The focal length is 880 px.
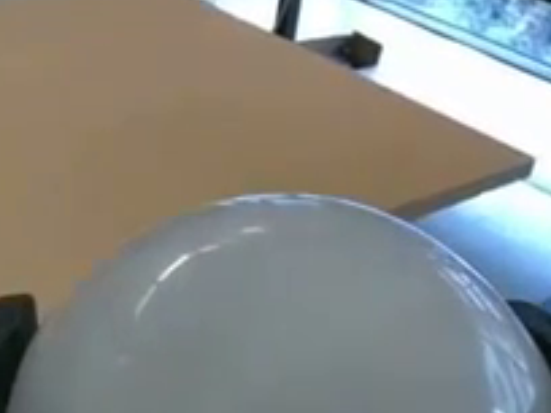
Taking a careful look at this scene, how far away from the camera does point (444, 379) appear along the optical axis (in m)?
0.083

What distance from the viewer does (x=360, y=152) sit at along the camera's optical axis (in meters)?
0.849

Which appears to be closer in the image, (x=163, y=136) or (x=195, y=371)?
(x=195, y=371)

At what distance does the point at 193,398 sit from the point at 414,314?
0.023 metres

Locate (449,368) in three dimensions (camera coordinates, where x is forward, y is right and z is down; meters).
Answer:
(0.084, 0.016, 0.015)

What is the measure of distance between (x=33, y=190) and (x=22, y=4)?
1.529 ft

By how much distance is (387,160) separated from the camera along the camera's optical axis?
0.845m

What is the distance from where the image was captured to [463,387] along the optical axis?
0.273ft

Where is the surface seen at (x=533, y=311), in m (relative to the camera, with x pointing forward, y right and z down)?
(0.106, 0.029, 0.012)

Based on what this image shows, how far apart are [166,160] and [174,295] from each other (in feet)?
2.344

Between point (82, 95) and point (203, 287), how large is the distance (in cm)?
82.9

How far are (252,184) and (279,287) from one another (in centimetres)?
68.7

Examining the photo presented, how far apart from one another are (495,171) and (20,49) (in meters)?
0.527

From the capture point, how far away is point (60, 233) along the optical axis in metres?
0.669

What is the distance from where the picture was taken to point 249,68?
3.265 feet

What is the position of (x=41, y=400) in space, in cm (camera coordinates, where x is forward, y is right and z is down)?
(8.3, -2.3, 1.9)

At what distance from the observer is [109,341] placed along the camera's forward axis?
0.272ft

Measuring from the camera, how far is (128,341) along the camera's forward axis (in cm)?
8.2

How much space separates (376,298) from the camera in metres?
0.086
